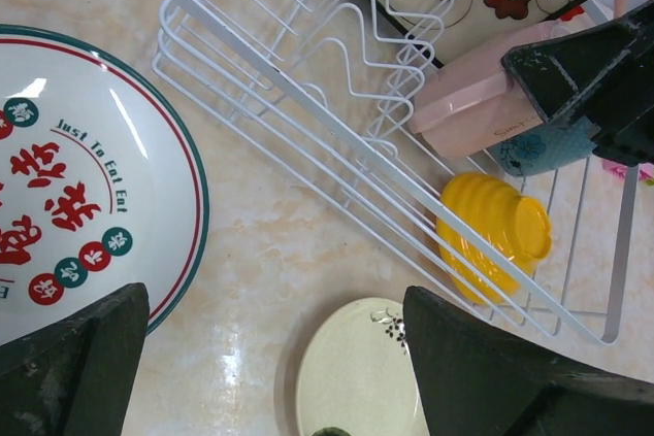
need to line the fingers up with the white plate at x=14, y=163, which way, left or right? Left, I think.
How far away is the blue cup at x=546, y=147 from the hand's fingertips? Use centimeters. The blue cup at x=546, y=147 is 37.8cm away.
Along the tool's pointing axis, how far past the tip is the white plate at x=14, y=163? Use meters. The white plate at x=14, y=163 is 0.120m ahead.
